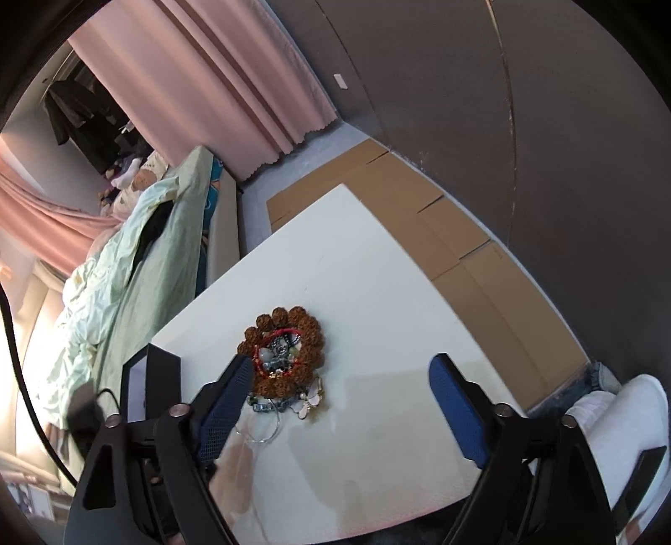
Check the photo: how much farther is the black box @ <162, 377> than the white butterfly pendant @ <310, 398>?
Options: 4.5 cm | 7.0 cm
7.0 cm
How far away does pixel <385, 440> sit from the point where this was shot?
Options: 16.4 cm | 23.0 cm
16.4 cm
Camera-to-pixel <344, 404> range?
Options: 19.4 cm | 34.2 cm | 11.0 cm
19.4 cm
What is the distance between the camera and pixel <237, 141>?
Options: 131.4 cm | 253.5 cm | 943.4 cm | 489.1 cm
131.4 cm
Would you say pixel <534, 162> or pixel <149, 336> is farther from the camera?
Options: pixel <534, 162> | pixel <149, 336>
pixel <149, 336>
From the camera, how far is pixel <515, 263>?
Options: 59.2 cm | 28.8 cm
59.2 cm
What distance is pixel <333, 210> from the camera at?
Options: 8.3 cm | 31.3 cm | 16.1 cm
31.3 cm
